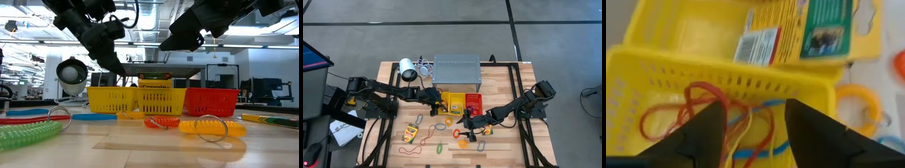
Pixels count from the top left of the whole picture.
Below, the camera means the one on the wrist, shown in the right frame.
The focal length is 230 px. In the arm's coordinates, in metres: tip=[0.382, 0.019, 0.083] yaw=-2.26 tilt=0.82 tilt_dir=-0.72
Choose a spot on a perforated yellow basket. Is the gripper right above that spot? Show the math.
Perforated yellow basket: pixel (635, 81)
Where the gripper would land: (745, 141)
Error right in the picture ≈ -0.085 m
Error up in the picture ≈ 0.039 m
Picture right, in the arm's axes = (cos(yaw), sin(yaw)) = (cos(-2.26), sin(-2.26)) = (-0.636, -0.772)
Picture up, in the arm's axes = (-sin(yaw), cos(yaw)) = (0.772, -0.636)
Move = error right · picture right + error up · picture up = -0.085 · (-0.636, -0.772) + 0.039 · (0.772, -0.636) = (0.084, 0.041) m
Target = tip + move = (0.382, 0.019) + (0.084, 0.041) = (0.466, 0.060) m
Distance to move = √(0.084² + 0.041²) = 0.093 m
Lined up (within 0.02 m)? 0.093 ≥ 0.02, so no
